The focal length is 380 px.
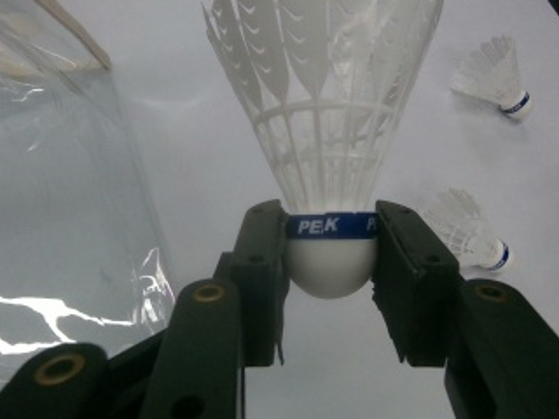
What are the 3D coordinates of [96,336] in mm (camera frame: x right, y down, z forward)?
(-107, 74, 225)

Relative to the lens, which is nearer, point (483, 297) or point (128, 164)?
point (483, 297)

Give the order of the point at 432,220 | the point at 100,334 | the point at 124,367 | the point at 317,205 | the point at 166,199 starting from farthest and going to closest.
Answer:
1. the point at 432,220
2. the point at 166,199
3. the point at 100,334
4. the point at 317,205
5. the point at 124,367

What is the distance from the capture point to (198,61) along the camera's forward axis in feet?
1.022

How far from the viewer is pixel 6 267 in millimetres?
227

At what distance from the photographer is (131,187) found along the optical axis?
260 mm

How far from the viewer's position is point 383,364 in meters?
0.261

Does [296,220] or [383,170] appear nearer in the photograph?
[296,220]

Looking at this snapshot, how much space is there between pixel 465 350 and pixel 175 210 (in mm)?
226

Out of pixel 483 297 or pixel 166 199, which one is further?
pixel 166 199

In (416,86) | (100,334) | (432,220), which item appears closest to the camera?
(100,334)

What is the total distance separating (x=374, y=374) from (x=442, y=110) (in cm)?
25.3

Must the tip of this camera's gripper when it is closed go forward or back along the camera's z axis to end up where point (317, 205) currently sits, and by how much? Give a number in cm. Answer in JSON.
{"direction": "back", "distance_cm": 2.4}

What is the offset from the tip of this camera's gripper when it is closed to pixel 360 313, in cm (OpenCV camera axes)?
(4.5, 6.7, 15.7)

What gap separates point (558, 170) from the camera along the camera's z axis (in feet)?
1.224

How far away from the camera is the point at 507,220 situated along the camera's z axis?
0.334 meters

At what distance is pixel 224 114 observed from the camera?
0.301m

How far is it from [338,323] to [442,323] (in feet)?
0.653

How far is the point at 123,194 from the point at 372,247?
209mm

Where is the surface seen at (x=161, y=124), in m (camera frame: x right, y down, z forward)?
(-0.088, -0.063, 0.285)

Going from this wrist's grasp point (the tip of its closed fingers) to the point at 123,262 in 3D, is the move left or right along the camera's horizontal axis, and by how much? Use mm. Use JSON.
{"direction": "left", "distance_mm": 112}

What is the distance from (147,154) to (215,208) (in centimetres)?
6.2

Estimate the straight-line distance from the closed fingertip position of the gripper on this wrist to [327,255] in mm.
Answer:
21

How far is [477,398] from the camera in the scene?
0.205ft

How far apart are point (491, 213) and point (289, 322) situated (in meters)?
0.213

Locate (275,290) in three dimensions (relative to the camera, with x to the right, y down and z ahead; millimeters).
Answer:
(-1, 16, 76)

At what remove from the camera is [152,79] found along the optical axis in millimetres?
296
